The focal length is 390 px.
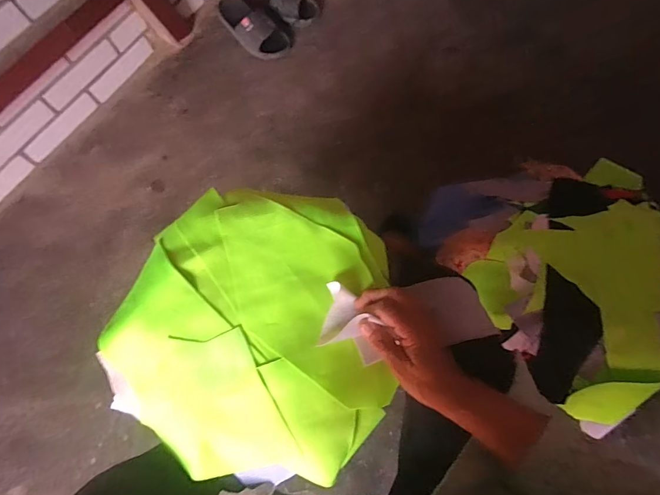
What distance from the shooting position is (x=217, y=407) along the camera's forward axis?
0.413 meters

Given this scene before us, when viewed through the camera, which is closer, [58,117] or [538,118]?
[58,117]

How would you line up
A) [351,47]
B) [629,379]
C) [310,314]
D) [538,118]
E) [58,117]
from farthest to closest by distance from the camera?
[538,118]
[351,47]
[58,117]
[629,379]
[310,314]

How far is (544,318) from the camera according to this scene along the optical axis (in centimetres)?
75.6

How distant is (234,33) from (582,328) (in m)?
1.176

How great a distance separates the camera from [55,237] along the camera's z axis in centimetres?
97.3

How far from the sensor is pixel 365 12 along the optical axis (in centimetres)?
122.2

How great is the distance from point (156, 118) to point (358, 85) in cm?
57.3

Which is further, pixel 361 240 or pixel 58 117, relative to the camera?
pixel 58 117

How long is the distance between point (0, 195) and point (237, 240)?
88.2 cm

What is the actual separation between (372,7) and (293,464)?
130.2 centimetres

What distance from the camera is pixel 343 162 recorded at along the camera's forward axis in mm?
1022

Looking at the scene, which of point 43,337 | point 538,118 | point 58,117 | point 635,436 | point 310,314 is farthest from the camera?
point 538,118

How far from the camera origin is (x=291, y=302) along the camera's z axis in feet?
1.438

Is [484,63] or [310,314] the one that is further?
[484,63]

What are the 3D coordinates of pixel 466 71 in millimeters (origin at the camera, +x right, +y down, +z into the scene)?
(362, -466, 1032)

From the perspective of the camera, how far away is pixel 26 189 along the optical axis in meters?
0.993

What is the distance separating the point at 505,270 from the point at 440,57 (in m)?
0.651

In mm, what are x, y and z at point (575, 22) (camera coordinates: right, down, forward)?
(754, -693, 1205)

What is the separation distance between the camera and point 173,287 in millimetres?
448

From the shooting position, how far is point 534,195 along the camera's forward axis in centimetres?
92.0

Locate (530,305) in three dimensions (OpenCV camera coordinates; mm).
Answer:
(384, 111, 758)

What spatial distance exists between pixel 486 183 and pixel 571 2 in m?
0.729
